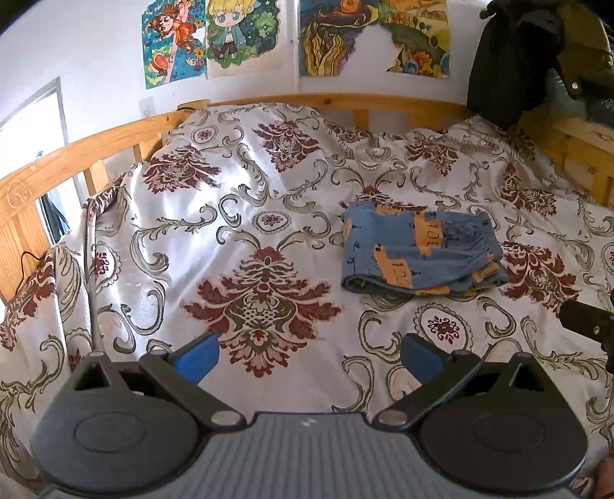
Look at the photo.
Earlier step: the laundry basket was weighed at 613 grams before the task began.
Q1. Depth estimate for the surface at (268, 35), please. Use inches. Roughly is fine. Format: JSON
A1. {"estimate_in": 27}

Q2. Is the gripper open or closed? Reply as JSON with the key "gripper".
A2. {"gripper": "open"}

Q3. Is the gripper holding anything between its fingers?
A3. No, nothing.

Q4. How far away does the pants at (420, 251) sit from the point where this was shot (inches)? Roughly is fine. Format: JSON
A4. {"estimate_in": 13}

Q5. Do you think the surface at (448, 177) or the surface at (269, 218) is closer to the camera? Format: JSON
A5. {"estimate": "surface at (269, 218)"}

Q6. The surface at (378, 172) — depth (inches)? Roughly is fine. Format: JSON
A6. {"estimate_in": 22}

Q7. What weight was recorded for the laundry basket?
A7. The laundry basket was recorded at 613 grams.

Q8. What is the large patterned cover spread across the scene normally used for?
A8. It is normally used to cover a bed or other furniture to protect or decorate it.

